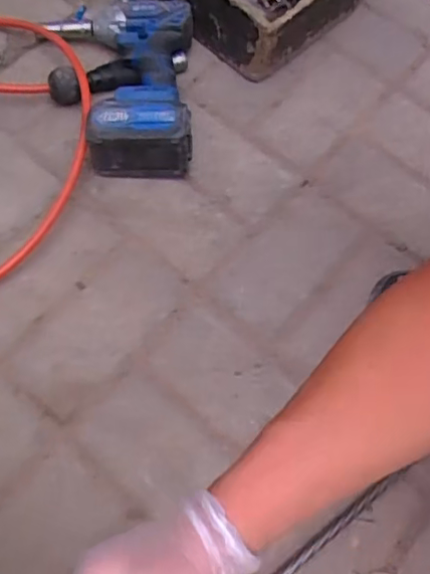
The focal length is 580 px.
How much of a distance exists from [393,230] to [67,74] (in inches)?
16.56

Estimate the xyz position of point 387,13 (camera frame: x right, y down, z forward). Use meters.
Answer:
(0.236, -0.375, 0.789)

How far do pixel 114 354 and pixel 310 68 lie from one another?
0.444m

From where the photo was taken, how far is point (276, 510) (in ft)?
1.118

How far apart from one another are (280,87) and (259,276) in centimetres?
25.9

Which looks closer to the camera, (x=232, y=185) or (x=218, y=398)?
(x=218, y=398)

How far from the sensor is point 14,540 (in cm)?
52.8

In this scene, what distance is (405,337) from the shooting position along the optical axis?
33.3cm

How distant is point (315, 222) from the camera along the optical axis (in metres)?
0.679

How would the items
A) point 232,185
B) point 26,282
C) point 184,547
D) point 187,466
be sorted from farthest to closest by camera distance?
point 232,185, point 26,282, point 187,466, point 184,547

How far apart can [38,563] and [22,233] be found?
1.067ft

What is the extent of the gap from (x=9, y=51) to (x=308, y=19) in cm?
38.0

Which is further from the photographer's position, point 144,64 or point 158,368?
point 144,64

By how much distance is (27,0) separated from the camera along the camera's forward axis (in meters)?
0.741

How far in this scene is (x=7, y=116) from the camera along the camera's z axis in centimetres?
67.7

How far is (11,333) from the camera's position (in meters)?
0.593

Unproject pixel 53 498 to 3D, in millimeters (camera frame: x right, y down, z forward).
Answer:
(-148, 192, 544)

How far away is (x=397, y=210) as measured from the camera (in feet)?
2.255

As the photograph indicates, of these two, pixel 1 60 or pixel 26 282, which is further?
pixel 1 60

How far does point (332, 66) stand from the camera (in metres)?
0.752

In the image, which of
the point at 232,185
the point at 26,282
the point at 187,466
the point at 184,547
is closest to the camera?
the point at 184,547

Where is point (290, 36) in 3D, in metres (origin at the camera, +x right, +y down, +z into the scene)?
(0.093, -0.307, 0.701)

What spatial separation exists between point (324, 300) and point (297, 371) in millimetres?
86
